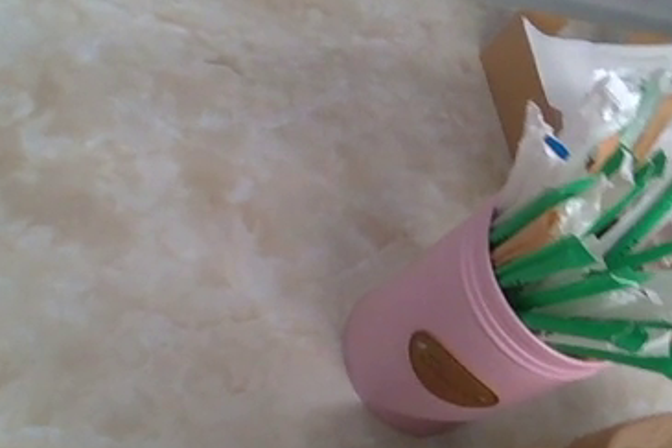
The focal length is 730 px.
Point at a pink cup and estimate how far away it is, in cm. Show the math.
Location: (439, 353)
Opposite edges: (403, 269), (501, 408)
Size in pixels = sqrt((501 - 403)^2 + (408 - 269)^2) = 170 px
Physical size ≈ 9.2 cm
Distance = focal length * physical size / size in pixels = 730 * 9.2 / 170 = 39.5 cm
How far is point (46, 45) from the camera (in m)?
0.47
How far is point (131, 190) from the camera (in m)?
0.45
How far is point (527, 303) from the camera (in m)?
0.34
